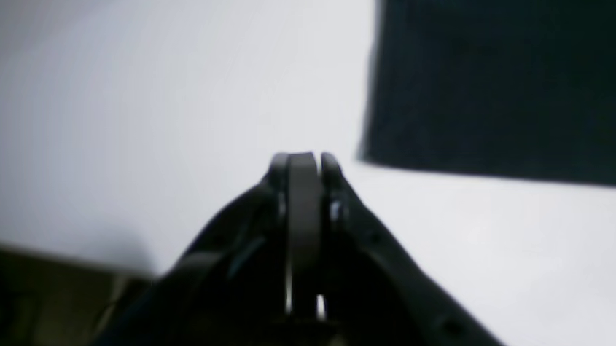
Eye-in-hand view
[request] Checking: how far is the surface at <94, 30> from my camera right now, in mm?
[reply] 356 mm
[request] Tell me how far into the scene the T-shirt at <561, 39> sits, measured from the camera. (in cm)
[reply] 29.3 cm
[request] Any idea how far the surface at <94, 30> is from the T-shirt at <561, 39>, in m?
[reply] 0.385 m
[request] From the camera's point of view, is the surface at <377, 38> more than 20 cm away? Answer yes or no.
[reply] Yes
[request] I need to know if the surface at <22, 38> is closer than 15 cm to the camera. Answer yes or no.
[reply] No
